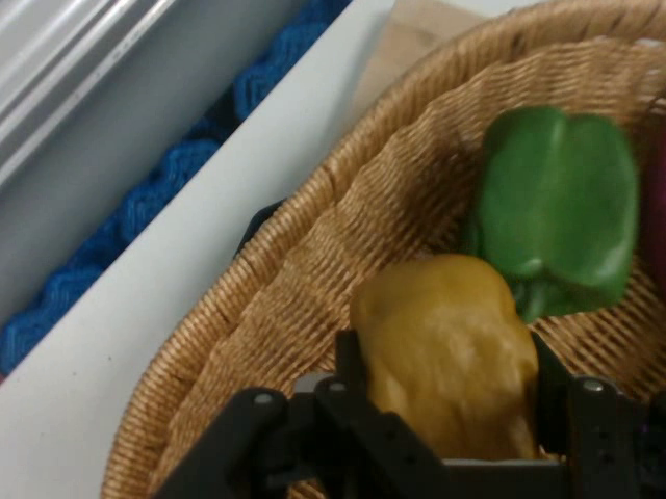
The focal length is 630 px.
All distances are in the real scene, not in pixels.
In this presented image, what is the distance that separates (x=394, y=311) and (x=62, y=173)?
0.43 meters

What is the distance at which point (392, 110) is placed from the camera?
24.9 centimetres

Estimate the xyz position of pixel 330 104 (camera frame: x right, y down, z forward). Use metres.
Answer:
(-0.002, -0.080, 0.349)

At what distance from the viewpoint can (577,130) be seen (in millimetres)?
247

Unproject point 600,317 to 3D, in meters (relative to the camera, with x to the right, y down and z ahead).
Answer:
(0.122, 0.031, 0.289)

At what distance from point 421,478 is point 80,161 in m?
0.49

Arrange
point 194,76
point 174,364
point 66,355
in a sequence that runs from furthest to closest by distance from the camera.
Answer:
1. point 194,76
2. point 66,355
3. point 174,364

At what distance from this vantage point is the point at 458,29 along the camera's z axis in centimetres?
33.6

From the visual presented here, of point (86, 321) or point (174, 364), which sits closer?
point (174, 364)

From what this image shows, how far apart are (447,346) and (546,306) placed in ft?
0.39

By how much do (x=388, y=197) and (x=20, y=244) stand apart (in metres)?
0.38

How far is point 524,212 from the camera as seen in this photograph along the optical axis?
237 millimetres

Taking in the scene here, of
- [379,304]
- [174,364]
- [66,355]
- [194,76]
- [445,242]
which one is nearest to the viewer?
[379,304]

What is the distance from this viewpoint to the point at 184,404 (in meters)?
0.25

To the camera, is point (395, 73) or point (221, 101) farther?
point (221, 101)

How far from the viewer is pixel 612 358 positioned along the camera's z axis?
286 millimetres

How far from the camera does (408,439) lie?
0.11 m

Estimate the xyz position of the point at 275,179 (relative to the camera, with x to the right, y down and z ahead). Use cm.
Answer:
(-3.2, -3.8, 34.3)

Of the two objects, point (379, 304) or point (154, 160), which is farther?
point (154, 160)

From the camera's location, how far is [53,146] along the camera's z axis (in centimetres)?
48.8

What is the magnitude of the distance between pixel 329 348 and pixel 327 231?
0.187 ft

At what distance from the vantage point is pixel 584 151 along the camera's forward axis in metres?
0.24

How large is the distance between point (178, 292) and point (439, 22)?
200 mm
